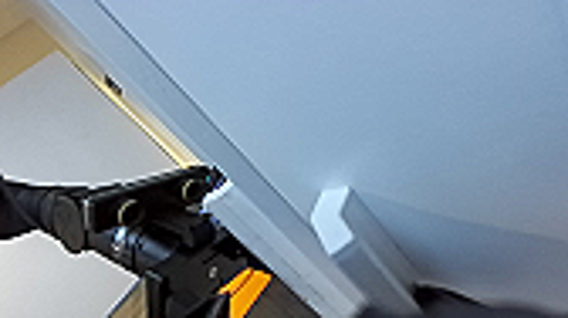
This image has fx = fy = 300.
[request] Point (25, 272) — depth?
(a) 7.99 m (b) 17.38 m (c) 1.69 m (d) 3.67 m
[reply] c
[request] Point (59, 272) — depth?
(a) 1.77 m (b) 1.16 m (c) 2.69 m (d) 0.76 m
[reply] a
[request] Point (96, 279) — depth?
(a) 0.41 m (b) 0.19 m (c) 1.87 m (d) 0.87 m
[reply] c
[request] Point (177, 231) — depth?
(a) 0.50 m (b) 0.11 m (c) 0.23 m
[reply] c
